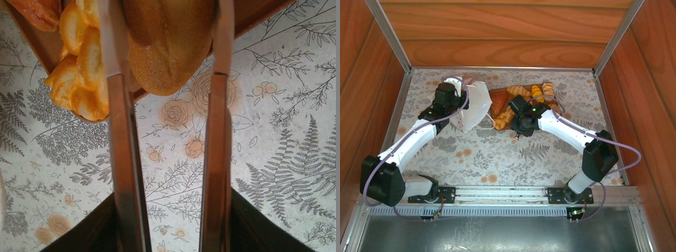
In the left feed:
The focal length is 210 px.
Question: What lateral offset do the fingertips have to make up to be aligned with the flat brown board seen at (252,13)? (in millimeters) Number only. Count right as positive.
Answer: 63

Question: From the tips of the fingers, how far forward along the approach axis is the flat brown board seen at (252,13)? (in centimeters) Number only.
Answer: 11.1

